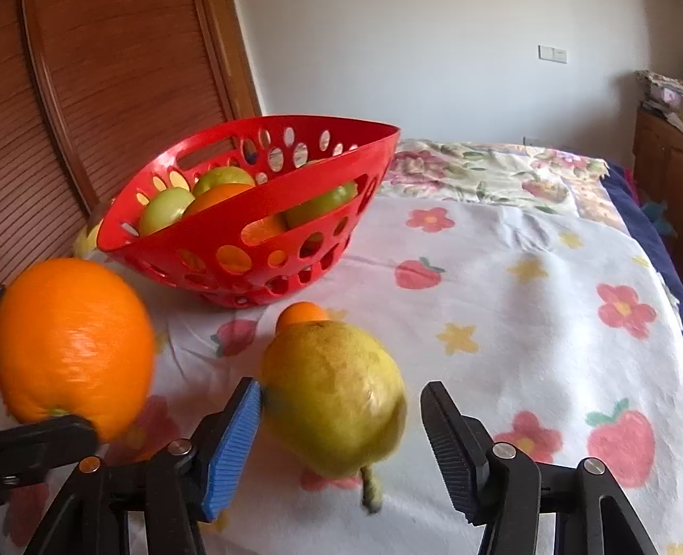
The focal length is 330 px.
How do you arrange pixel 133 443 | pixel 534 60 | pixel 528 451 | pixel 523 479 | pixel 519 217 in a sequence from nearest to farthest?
pixel 523 479 → pixel 528 451 → pixel 133 443 → pixel 519 217 → pixel 534 60

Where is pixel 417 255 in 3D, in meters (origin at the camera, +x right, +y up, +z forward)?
(0.057, 0.017, 0.244)

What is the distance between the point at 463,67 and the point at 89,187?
187.4 centimetres

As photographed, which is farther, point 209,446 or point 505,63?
point 505,63

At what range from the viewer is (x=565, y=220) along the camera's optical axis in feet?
0.83

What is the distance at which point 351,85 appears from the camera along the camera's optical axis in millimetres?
1815

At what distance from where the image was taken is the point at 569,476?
5.7cm

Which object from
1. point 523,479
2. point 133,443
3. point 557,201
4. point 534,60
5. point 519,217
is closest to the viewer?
point 523,479

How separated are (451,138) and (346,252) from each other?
1908mm

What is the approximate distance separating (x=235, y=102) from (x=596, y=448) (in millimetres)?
1458

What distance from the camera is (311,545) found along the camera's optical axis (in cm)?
10.3

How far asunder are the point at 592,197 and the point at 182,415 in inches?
44.13

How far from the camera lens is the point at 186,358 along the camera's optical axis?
0.654ft

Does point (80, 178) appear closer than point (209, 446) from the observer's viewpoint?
No

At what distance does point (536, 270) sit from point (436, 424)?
16.9cm

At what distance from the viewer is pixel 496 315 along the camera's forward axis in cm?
18.6

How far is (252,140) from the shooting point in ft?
1.03

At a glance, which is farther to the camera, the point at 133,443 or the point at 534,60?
the point at 534,60

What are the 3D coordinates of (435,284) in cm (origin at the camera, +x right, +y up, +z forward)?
(6.4, -0.5, 21.6)

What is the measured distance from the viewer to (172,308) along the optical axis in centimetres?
24.3

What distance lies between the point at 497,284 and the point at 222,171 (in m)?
0.23

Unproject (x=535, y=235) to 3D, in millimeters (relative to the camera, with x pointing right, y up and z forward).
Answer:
(164, 38, 241)

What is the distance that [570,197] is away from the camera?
786mm
